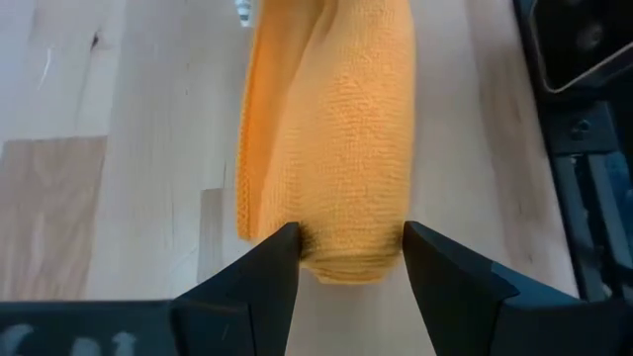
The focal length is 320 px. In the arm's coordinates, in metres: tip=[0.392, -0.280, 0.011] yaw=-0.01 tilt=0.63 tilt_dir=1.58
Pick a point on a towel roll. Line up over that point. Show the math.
Towel roll: pixel (345, 246)
Going straight down, the gripper lands at: (348, 237)
Gap right in the image ~ -0.002 m
Gap up in the image ~ -0.004 m
Image right, in the arm's axes = (cos(yaw), sin(yaw)) = (cos(-0.01), sin(-0.01)) = (1.000, -0.010)
Image up, in the arm's axes = (-sin(yaw), cos(yaw)) = (0.010, 1.000)
Move = gap right * image right + gap up * image up = -0.002 * (1.000, -0.010) + (-0.004) * (0.010, 1.000) = (-0.002, -0.004) m
Target = tip + move = (0.392, -0.280) + (-0.002, -0.004) = (0.390, -0.284) m
Length of the move = sqrt((-0.002)**2 + (-0.004)**2) = 0.004 m
Lined up before the move (within 0.02 m)? 0.004 < 0.02, so yes
